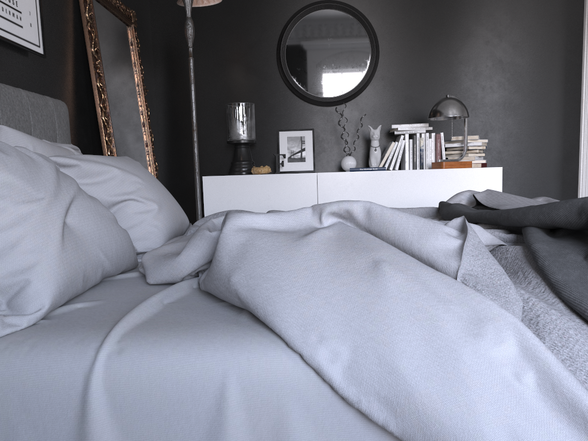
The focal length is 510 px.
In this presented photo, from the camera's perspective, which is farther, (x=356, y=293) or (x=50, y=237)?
(x=50, y=237)

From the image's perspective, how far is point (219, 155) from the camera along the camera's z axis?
474 cm

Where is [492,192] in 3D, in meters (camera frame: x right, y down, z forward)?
(0.95, -0.18, 2.42)

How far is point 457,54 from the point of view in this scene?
4.58 meters

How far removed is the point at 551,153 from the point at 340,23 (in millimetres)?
2256

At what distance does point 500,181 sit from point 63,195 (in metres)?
3.54

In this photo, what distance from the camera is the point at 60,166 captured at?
6.01 feet

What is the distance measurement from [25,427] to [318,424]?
1.84 feet

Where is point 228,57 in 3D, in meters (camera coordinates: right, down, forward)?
(-0.60, -1.57, 4.63)

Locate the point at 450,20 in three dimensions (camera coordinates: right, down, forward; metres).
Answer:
(1.40, -1.88, 4.55)

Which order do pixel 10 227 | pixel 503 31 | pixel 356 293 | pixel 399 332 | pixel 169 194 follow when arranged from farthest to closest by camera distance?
pixel 503 31, pixel 169 194, pixel 10 227, pixel 356 293, pixel 399 332

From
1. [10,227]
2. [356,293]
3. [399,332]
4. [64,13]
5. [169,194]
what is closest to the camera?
[399,332]

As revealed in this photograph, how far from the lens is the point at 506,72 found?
459cm

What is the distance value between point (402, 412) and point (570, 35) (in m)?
4.77

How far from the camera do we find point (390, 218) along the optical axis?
123 centimetres

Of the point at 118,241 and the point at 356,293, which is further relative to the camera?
the point at 118,241

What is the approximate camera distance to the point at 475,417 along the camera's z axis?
84 cm

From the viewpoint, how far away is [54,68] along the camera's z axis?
2.82 m

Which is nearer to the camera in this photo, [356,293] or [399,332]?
[399,332]

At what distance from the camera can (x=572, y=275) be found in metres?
1.04

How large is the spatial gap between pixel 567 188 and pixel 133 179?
4.15m

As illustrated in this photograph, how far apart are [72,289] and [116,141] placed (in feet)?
7.77

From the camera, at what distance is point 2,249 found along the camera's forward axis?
3.75ft
